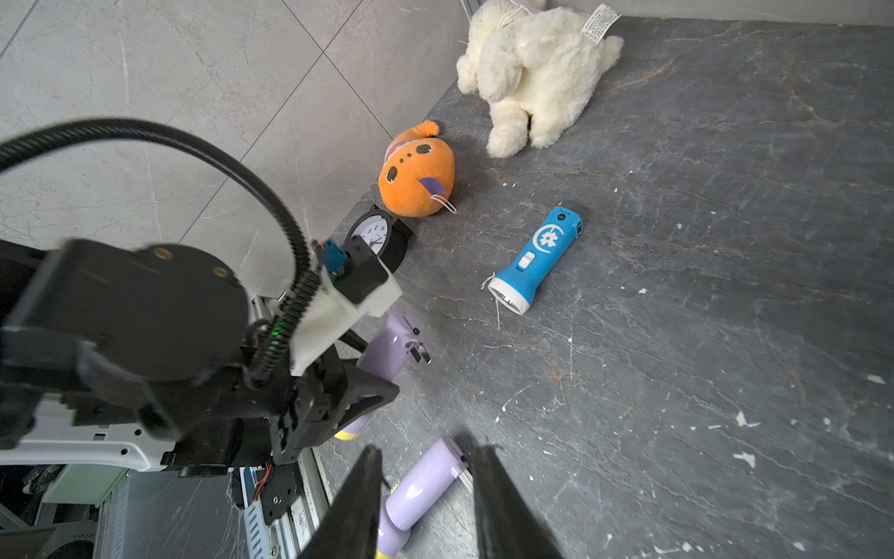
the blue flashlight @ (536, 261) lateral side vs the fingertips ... Right
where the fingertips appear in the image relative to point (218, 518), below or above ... Above
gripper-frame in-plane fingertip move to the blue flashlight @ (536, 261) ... Right 4.2 in; down 1.6 in
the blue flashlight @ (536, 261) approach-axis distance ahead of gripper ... 9.4 in
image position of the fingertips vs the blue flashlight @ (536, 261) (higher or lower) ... Lower
